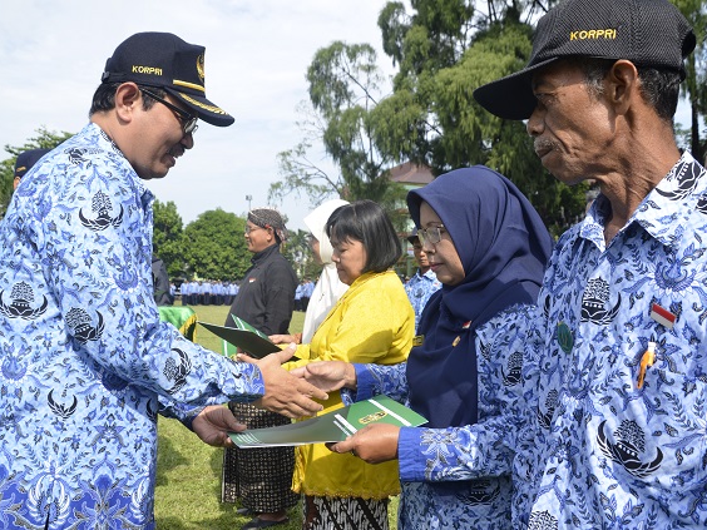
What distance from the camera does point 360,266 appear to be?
385 cm

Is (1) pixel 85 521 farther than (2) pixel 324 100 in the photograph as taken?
No

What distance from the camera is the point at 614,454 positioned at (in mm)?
1398

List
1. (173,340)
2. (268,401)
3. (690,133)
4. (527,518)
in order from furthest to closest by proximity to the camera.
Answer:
(690,133)
(268,401)
(173,340)
(527,518)

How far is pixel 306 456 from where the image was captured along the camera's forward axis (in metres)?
3.61

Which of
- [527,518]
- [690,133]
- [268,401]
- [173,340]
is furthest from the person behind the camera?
[690,133]

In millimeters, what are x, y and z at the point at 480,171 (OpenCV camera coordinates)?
(508, -375, 2640)

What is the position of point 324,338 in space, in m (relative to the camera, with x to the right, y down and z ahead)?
(-0.17, 0.42, 3.72)

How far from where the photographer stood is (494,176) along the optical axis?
2640mm

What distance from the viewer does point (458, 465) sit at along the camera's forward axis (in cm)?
209

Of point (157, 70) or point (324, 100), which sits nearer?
point (157, 70)

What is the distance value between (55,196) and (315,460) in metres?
2.14

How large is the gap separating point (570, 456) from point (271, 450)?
14.4 ft

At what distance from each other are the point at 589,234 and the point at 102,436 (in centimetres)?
151

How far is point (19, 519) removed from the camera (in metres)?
1.91

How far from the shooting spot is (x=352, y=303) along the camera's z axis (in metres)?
3.61

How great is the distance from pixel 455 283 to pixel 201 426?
4.01ft

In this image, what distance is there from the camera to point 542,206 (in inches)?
960

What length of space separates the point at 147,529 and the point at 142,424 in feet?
1.27

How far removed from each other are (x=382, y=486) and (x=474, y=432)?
149 cm

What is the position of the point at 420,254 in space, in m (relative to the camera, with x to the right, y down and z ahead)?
(0.58, -0.09, 5.75)

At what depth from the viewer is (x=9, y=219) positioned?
203cm

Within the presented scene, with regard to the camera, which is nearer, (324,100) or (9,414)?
(9,414)
